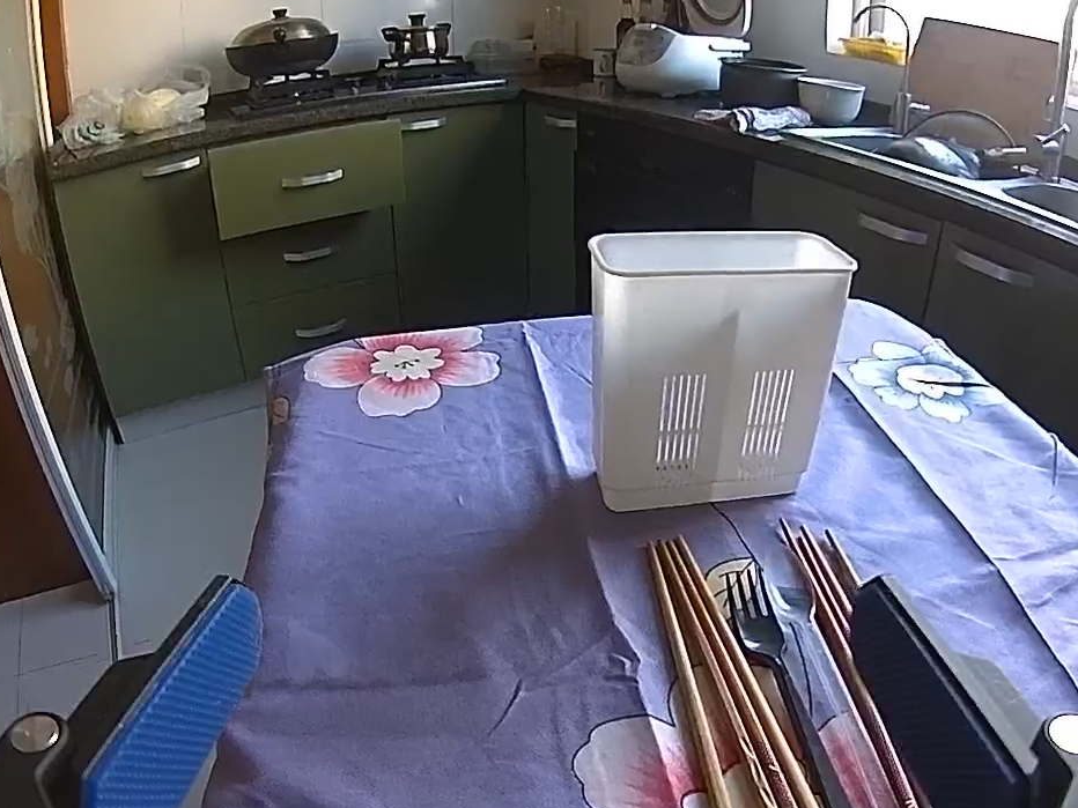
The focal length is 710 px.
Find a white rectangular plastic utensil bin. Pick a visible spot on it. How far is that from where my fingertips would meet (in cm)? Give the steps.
Where the fingertips would meet: at (552, 572), depth ≈ 13.1 cm
White rectangular plastic utensil bin: at (717, 332), depth ≈ 37.2 cm
Ahead = object depth - fingertip depth = 37.2 - 13.1 = 24.1 cm
Right of the fingertips ≈ 8.7 cm
Down from the fingertips ≈ -6.4 cm
Distance = √(ahead² + right² + down²) = √(24.1² + 8.7² + (-6.4)²) = 26.4 cm
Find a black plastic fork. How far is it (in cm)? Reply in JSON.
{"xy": [755, 623], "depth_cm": 34.8}
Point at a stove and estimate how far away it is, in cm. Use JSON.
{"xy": [389, 75], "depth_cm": 189.9}
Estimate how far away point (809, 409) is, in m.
0.407
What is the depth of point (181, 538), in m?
1.422
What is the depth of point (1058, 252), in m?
0.736
